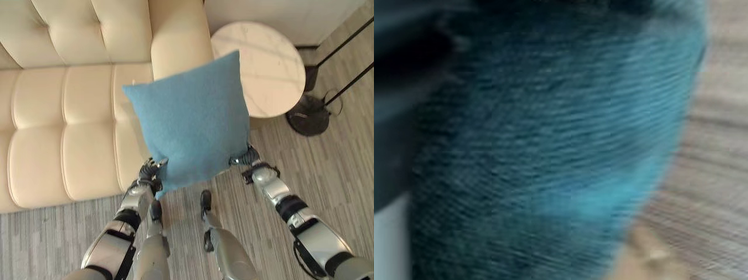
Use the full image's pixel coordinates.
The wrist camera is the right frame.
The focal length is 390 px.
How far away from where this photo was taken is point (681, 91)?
128mm

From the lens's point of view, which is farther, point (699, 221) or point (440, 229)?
point (699, 221)

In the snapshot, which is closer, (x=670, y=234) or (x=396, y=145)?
(x=396, y=145)

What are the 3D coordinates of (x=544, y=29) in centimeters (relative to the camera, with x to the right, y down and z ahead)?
(-0.4, -2.8, 10.1)

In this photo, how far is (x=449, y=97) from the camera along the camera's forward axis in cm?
7.7

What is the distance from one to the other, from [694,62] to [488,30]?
70 mm

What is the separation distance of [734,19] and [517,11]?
2.358ft

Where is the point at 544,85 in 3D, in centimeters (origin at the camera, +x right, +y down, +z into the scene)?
(-0.4, -1.3, 9.7)

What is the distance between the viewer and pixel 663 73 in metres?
0.12

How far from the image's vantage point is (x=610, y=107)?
0.346 feet

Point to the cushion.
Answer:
(565, 144)

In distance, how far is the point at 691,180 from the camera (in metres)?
0.63

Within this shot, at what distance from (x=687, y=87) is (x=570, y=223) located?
0.06 meters

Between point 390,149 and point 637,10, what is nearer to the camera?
point 390,149

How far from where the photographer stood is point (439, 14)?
59mm

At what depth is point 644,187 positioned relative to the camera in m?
0.12

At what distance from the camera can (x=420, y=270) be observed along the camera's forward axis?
0.09 metres

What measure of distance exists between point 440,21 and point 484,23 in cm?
3.0
